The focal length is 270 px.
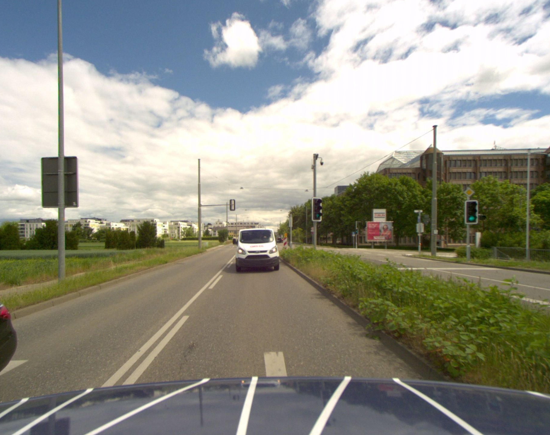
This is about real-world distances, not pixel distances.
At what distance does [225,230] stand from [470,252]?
159 ft

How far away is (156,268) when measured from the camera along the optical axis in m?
13.3

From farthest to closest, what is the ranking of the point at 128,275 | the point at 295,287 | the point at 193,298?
the point at 128,275
the point at 295,287
the point at 193,298

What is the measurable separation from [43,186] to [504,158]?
90.3 meters

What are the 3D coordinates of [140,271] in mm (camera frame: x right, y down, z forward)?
(-6008, 2424, 11649)

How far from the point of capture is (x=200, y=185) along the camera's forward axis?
106 ft

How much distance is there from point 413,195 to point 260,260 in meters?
41.3

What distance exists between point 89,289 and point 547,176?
96.0 meters

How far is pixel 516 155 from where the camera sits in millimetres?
72405

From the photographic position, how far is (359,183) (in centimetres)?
5694

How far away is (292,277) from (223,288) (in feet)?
10.4

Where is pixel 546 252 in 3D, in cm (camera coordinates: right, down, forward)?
(2190, 298, 2393)

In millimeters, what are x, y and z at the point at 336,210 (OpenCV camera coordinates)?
(12645, -1295, 59251)

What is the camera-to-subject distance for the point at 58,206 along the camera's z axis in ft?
26.2

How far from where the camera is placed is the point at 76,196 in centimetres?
829

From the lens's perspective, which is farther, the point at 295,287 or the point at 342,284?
the point at 295,287

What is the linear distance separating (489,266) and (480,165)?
234 ft

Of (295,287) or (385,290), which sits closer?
(385,290)

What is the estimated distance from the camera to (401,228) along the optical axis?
4875cm

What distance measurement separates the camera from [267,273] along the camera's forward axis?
12.3 metres

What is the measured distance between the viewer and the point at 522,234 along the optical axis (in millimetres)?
24325

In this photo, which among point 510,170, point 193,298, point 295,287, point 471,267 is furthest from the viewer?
point 510,170

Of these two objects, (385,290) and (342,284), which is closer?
(385,290)
